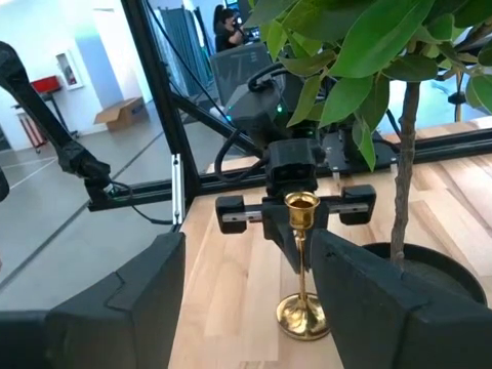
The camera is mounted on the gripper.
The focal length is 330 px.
The plant pot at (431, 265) on the left side of the tool? True or false? -> false
fingers -> the gold candle stick holder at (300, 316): lateral, vertical, depth in meters? Number only. Use signs: + is right and up and forward. -> 0.085, -0.225, 0.216
would 0.3m of forward travel leave the gripper short of the plant pot
True or false? -> false
how far up or down should you move the gripper, in its own frame, to line up on the plant pot in meters? Number only. Count up as positive. -> -0.118
